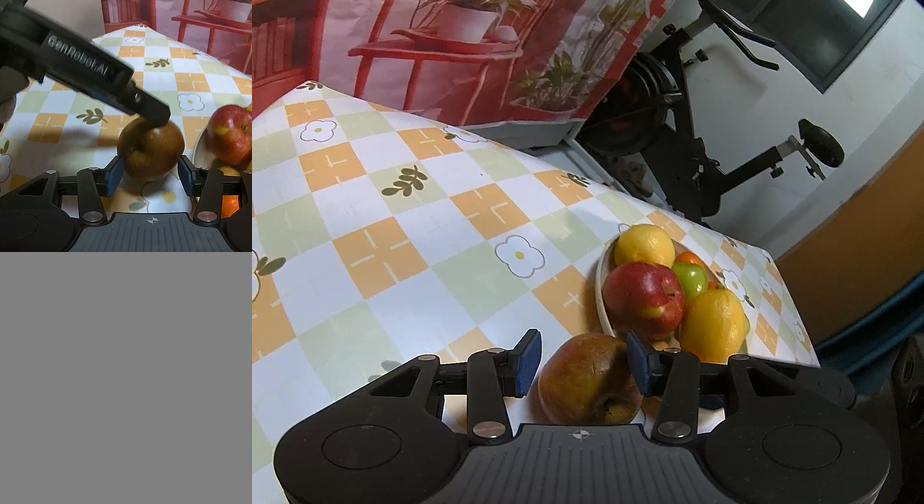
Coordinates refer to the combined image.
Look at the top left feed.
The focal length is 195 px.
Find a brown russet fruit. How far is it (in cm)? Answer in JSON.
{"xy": [152, 148], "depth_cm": 13.3}
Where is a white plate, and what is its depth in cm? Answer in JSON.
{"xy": [198, 148], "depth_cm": 19.6}
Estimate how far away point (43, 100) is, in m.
0.292
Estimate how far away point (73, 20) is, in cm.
96.9
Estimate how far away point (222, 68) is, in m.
0.354
